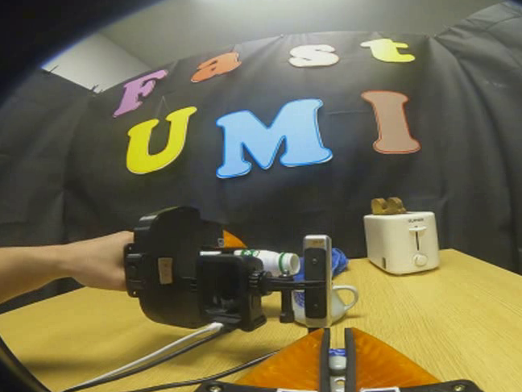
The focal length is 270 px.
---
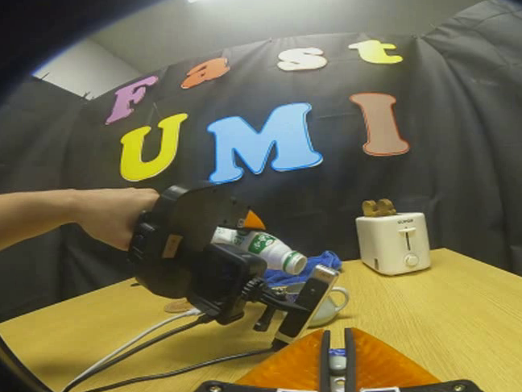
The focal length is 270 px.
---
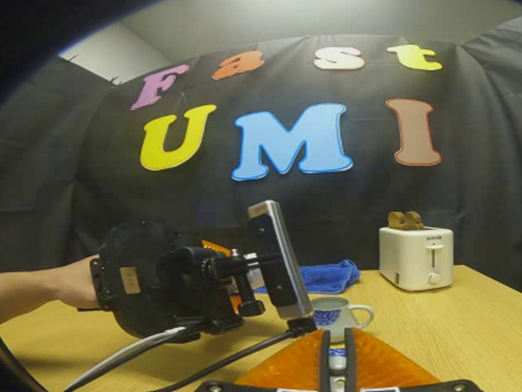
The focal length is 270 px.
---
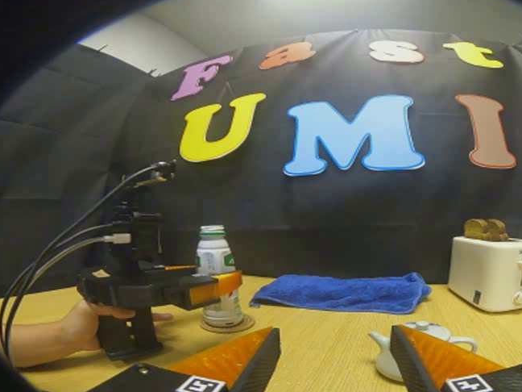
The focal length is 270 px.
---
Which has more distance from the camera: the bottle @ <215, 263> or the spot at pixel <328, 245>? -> spot at pixel <328, 245>
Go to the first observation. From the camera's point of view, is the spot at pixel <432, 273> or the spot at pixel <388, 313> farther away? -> spot at pixel <432, 273>
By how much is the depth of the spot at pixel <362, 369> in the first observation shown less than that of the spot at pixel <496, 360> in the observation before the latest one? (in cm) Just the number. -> 5.8
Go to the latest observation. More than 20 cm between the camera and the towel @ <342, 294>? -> yes
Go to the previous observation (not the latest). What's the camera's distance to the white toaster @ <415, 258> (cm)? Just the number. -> 43.5
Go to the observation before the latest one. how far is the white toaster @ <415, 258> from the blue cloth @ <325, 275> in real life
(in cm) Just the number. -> 21.3
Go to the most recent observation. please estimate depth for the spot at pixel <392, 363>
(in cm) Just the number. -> 17.5
